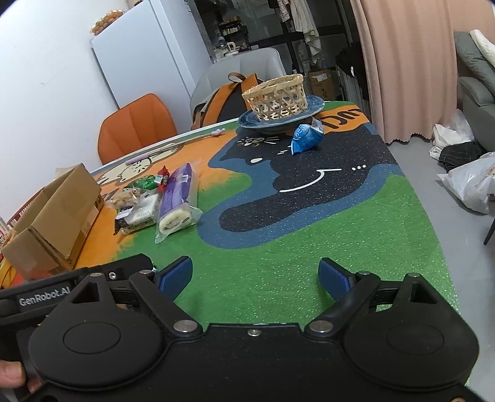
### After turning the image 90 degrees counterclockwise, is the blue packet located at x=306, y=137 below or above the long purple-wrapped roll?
above

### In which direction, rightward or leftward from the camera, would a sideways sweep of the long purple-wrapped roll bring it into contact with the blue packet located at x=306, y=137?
rightward

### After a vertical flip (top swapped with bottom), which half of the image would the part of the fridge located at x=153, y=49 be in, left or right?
left

